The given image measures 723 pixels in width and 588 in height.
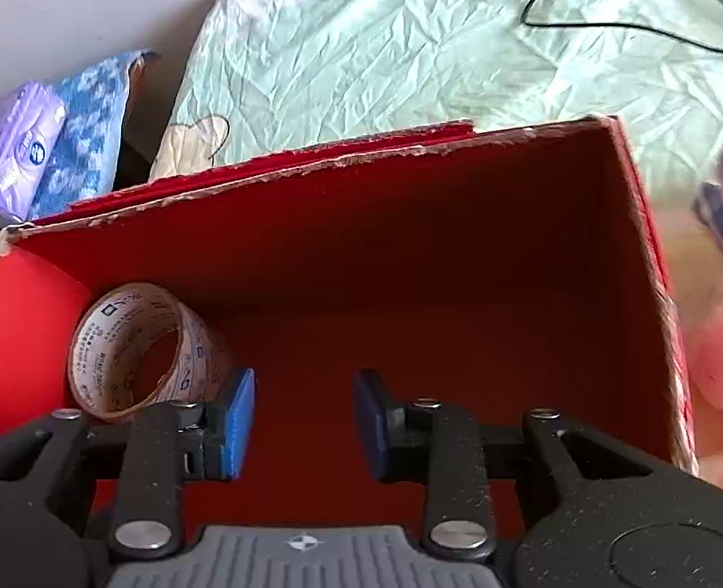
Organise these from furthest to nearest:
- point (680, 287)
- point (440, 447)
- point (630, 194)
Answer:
point (680, 287) → point (630, 194) → point (440, 447)

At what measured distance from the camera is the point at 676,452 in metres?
0.118

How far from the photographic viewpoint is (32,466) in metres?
0.072

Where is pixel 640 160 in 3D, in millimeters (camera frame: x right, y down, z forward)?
(172, -76, 289)

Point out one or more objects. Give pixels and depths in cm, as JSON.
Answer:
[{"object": "red cardboard box", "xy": [306, 169], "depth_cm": 19.0}, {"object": "pale green sheet", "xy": [450, 17], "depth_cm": 38.4}]

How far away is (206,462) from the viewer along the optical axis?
0.092 metres

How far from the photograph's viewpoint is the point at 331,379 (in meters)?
0.286

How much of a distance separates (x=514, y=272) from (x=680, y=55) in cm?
22.7

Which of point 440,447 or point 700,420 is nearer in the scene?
point 440,447

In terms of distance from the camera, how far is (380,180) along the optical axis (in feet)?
0.632

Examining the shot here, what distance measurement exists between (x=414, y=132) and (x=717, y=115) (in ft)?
0.805

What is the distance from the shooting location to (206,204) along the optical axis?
8.19 inches

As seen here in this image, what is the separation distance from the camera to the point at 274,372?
0.297 metres

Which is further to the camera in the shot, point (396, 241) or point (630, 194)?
point (396, 241)

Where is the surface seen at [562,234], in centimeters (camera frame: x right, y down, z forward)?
(8.7, -2.4, 22.0)

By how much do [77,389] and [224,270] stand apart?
108 millimetres

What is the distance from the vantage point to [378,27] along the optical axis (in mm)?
402

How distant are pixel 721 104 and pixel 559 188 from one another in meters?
0.209
